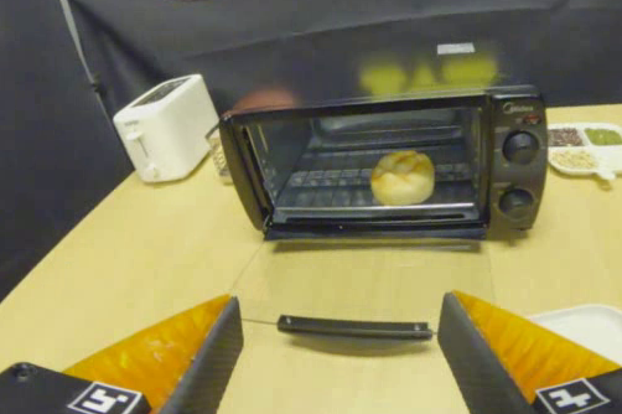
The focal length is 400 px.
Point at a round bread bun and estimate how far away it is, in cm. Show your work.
Pixel: (407, 172)
Endpoints: (371, 177), (434, 177)
Size in pixels = 434 − 371 = 63 px
True size ≈ 7.5 cm
Depth = focal length × true size / size in pixels = 400 × 7.5 / 63 = 47.6 cm
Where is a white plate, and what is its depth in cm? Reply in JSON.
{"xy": [599, 327], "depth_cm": 27.6}
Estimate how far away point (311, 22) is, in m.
0.881
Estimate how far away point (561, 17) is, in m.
0.762
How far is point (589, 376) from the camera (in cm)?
7.4
